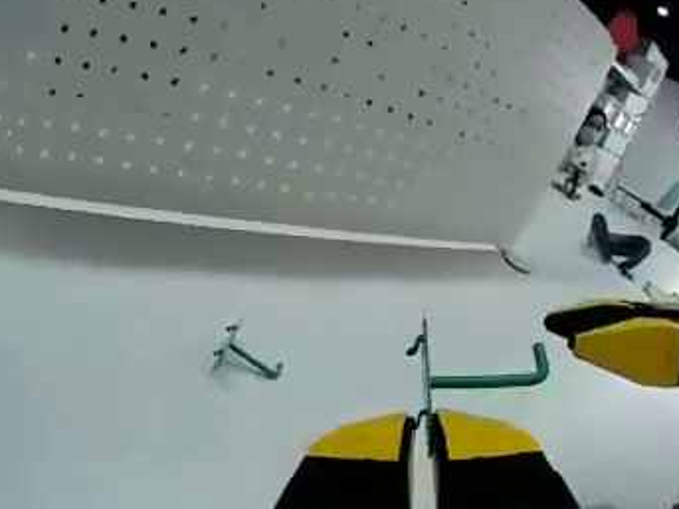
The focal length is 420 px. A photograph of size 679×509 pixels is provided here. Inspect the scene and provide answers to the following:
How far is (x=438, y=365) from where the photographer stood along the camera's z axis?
0.337 m

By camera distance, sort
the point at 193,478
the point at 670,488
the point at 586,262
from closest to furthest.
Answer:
1. the point at 193,478
2. the point at 670,488
3. the point at 586,262

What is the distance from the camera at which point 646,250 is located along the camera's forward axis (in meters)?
0.781

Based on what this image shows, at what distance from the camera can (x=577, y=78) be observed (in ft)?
1.499

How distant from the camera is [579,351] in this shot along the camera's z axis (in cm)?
13.8

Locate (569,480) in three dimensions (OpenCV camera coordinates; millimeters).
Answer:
(167, 181, 254)

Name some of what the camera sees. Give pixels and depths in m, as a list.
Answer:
- white perforated board [266,50]: 0.310 m
- loose green hook [234,349]: 0.264 m

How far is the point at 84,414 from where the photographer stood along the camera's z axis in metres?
0.188

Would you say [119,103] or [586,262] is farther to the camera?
[586,262]

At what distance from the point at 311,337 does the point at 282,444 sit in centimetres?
10.2

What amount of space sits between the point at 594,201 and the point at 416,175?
1519 millimetres

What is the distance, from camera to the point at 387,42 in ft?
1.126

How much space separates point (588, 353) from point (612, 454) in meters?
0.256

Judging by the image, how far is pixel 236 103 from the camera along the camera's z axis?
32.9 centimetres

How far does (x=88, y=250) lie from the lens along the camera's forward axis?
0.293m

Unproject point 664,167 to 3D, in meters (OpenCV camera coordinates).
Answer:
(3.768, -0.970, 3.737)

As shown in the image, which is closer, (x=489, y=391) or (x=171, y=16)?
(x=171, y=16)

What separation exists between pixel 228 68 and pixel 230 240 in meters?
0.156
